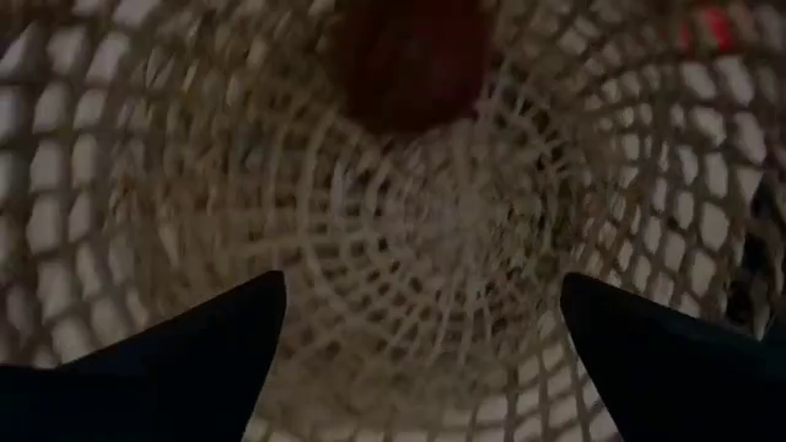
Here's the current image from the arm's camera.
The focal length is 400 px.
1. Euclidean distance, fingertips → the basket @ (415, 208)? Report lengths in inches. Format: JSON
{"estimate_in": 6.2}
